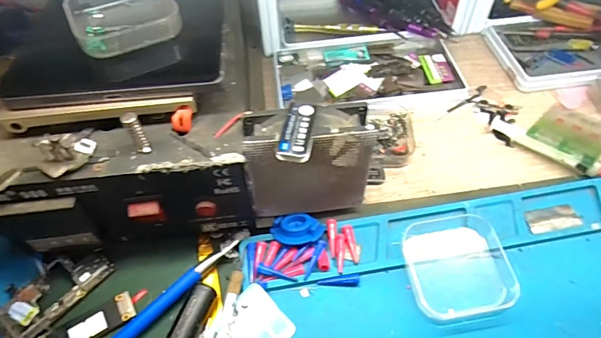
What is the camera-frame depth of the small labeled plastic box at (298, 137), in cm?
22.9
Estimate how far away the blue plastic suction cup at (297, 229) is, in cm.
27.7
